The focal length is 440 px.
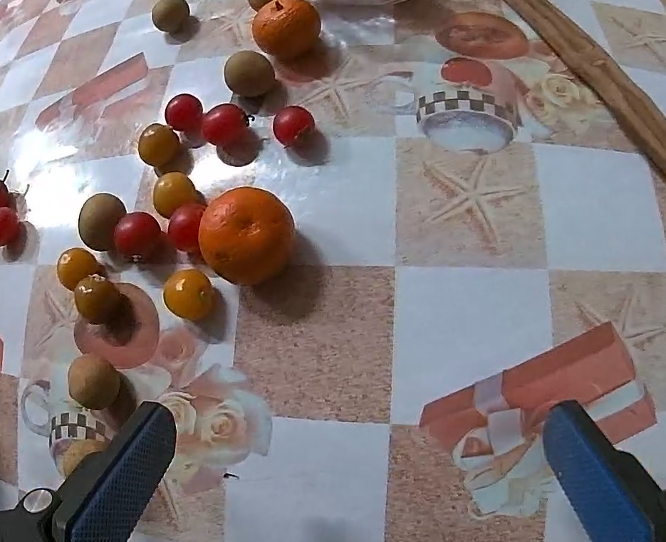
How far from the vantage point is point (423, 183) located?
0.19 m

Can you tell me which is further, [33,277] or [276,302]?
[33,277]

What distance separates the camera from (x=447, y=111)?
20.0 centimetres

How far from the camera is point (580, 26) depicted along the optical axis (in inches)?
8.21

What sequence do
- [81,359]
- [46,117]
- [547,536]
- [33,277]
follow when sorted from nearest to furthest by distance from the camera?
[547,536] → [81,359] → [33,277] → [46,117]

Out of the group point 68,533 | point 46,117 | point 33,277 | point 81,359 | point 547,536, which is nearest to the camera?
point 68,533

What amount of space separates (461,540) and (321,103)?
21.1 cm

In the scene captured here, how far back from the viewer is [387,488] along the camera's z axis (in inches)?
6.13

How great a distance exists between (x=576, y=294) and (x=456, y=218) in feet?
0.20

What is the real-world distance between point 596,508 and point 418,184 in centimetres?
15.0

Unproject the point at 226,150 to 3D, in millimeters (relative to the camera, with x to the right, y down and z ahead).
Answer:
(-54, -61, 211)

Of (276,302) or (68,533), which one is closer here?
(68,533)

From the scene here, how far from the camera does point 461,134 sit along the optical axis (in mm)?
195

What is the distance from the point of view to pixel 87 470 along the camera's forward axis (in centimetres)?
7.7

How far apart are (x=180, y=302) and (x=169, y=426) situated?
0.245 ft

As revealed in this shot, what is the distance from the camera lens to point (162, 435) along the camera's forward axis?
0.10 metres

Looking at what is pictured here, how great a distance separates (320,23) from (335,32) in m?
0.02

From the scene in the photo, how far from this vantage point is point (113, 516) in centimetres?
7.5

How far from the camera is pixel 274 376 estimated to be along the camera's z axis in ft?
0.57

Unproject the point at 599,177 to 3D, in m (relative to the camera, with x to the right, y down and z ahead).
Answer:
(0.127, -0.046, 0.180)

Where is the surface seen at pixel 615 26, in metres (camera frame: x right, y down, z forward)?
(0.178, -0.159, 0.205)

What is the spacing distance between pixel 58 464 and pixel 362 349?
16.7 cm

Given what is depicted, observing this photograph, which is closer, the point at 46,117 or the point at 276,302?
the point at 276,302
